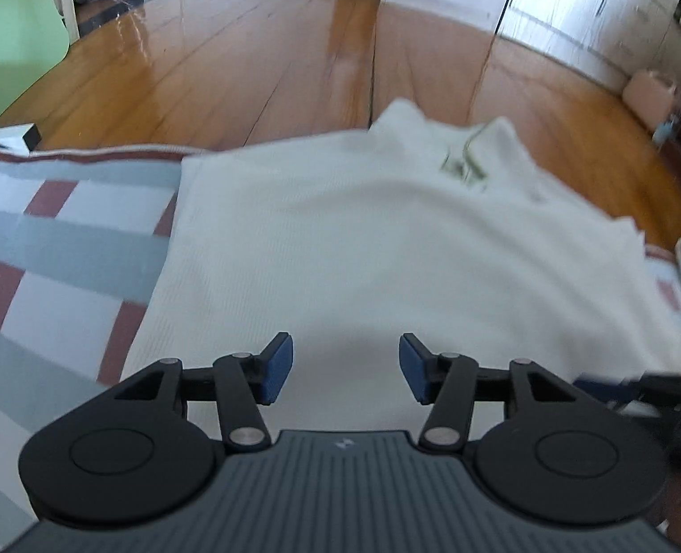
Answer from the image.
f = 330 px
(1) Is the white garment at <383, 264> nearer the camera than the spot at <340, 512>, or is it the reverse? Answer in a sentence.
Solution: It looks like the spot at <340, 512> is nearer.
(2) what is distance of the spot at <261, 8> to the camera
(in cm) Tell me briefly.
Solution: Approximately 68.4 cm.
(3) What's the straight distance from the checked blanket at <63, 237> over to the spot at <388, 250>? (in cm) Answer in a sentence.
Solution: It comes to 32.2 cm.
(4) How far from the camera would you say the spot at <354, 125> is? (in cm) Tell me briefly.
Solution: 39.2 cm or so.
(5) What's the camera depth reading for the checked blanket at <63, 237>? (in cm) Tell me briefly.
Solution: About 25.2 cm from the camera.
(6) Roughly how far is the spot at <340, 512> from the white garment at <383, 264> in the actual scene? (in cm) Answer in a sentence.
Solution: The distance is about 21.1 cm.
(7) Say the depth of the spot at <514, 308>. (in cm) Tell me briefly.
Solution: Approximately 23.8 cm.
